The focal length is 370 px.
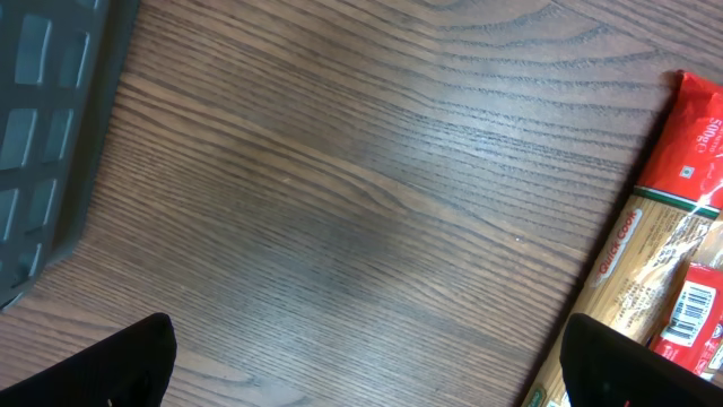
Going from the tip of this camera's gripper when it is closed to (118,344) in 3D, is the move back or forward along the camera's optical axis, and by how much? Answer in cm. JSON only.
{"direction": "back", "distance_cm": 2.0}

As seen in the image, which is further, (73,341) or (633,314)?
(73,341)

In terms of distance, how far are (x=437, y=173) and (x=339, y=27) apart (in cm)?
10.0

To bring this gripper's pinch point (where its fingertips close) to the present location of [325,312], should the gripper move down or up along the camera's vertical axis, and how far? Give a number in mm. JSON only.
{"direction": "down", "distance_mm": 37}

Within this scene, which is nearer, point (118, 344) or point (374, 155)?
point (118, 344)

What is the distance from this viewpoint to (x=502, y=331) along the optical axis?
0.778 ft

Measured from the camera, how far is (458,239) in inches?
8.90

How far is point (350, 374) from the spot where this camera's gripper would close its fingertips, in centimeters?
17.4

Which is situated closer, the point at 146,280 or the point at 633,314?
the point at 633,314

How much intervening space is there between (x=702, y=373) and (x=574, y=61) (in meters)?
0.181

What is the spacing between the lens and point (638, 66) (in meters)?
0.202

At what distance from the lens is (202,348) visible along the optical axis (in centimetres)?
25.0

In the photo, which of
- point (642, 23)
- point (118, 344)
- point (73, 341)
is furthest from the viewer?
point (73, 341)

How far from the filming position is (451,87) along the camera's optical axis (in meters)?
0.209

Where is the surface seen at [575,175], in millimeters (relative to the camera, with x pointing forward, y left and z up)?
(215, -126, 17)

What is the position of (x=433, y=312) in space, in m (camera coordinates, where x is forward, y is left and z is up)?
(0.237, -0.045, -0.069)

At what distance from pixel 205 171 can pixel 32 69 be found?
0.090 m

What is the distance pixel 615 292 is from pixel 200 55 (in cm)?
27.4

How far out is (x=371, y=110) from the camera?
21.3 centimetres

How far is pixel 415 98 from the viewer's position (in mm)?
211

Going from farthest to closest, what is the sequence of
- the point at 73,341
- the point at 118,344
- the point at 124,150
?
the point at 73,341, the point at 124,150, the point at 118,344

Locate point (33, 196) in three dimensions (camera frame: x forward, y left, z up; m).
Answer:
(0.183, 0.166, 0.004)

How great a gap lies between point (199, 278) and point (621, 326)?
0.842 feet

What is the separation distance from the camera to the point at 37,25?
14.9 cm

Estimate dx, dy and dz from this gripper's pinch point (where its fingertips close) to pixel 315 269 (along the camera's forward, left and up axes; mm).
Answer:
(139, 29, -7)

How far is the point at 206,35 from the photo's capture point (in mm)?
209

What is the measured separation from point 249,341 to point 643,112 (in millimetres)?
281
